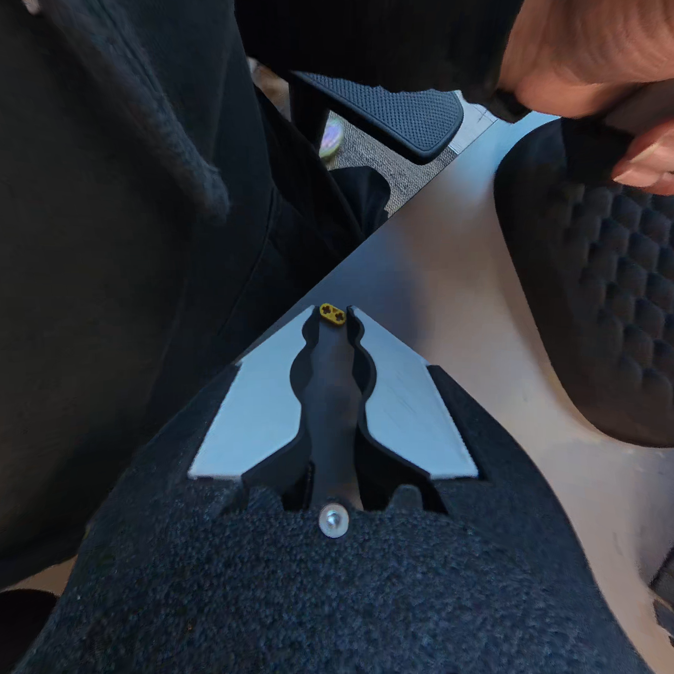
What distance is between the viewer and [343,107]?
0.816 feet

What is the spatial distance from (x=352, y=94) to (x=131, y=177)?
256mm

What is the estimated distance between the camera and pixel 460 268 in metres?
0.162

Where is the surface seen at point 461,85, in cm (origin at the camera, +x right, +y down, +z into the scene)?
(5.9, -12.0, 13.4)

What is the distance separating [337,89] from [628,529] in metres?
0.359

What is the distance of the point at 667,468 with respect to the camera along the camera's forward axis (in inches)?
5.83

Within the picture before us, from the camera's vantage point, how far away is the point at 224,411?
3.07 inches

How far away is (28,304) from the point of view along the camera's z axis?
6.1 cm

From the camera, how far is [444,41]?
0.397 feet

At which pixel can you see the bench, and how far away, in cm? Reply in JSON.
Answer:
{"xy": [456, 291], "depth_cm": 16.0}

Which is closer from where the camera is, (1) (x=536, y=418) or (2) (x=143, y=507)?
(2) (x=143, y=507)

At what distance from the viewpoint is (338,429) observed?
0.149 metres

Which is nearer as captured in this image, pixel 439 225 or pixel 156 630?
pixel 156 630

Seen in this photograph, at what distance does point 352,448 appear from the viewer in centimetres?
14.7

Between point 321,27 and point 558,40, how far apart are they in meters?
0.123

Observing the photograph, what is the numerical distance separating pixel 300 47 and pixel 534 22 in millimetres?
139

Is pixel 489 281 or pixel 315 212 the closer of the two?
pixel 489 281

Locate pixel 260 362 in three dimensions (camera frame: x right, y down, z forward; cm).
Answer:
(-2.6, 0.9, 9.6)
